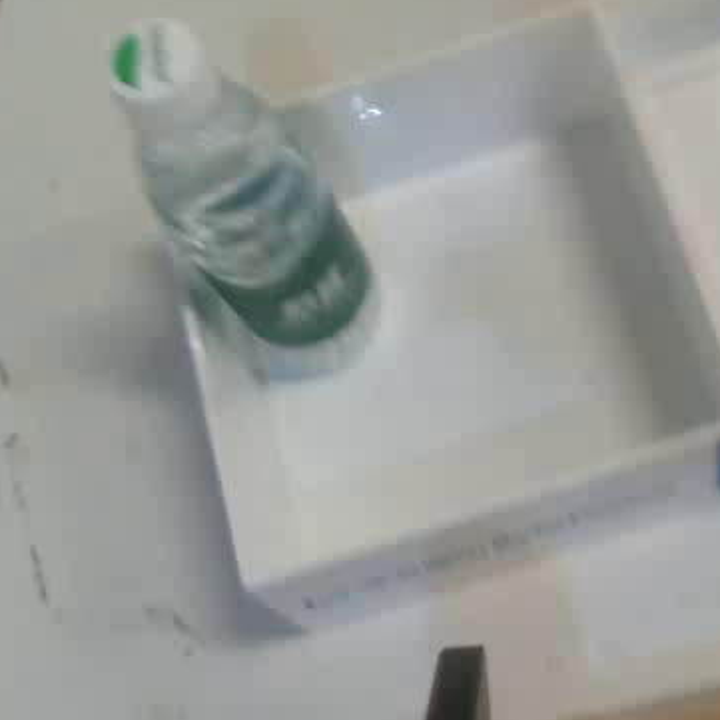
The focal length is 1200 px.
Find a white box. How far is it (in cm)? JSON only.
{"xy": [681, 250], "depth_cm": 46.3}
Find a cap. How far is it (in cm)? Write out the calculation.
Pixel: (168, 84)
Edges: (117, 95), (202, 52)
Span in the image = √((202 - 117)² + (95 - 52)²) = 95 px
Real span ≈ 3.0 cm
Distance = focal length × real span / span in the image = 1200 × 3.0 / 95 = 37.9 cm
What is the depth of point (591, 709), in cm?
47.5
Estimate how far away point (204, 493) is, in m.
0.518
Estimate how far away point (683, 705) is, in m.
0.472
